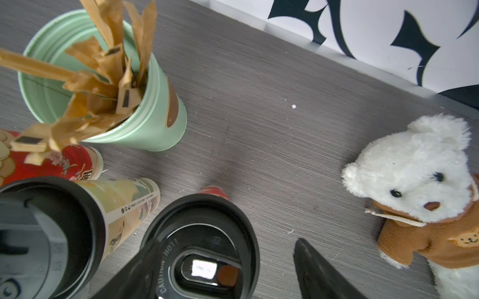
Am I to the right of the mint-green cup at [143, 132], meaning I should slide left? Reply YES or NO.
YES
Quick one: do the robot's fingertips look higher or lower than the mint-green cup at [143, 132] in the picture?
lower
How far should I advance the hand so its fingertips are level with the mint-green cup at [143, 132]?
about 9.4 centimetres
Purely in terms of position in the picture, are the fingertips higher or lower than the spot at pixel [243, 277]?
higher
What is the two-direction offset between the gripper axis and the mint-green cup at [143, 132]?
8.8 centimetres to the left and 2.8 centimetres up
